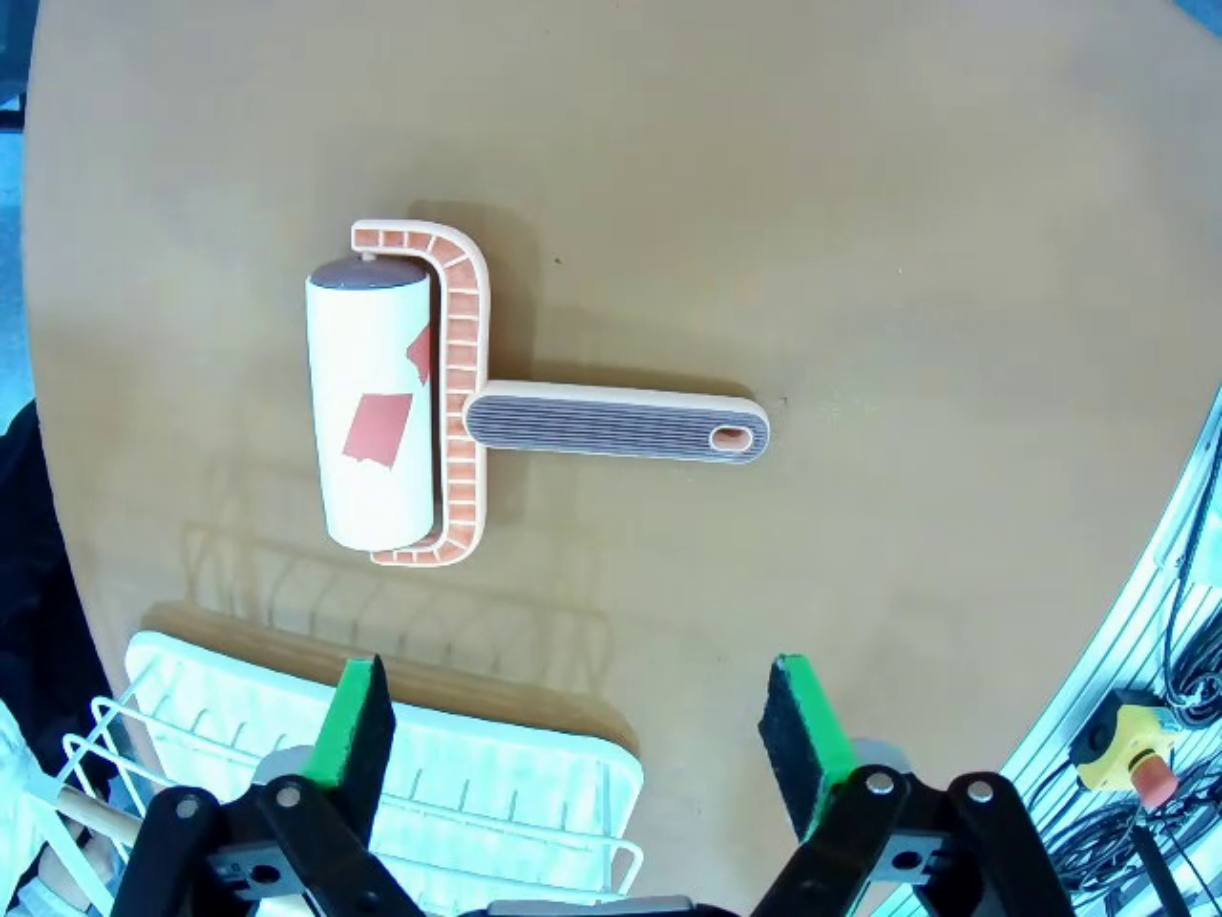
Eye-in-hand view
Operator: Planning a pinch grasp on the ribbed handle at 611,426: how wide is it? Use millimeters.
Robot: 25 mm
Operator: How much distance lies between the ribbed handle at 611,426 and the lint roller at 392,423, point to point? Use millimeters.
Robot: 78 mm
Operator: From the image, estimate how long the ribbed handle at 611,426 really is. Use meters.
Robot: 0.111 m
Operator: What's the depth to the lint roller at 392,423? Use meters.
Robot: 0.235 m
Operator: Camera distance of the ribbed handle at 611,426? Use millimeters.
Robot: 249 mm
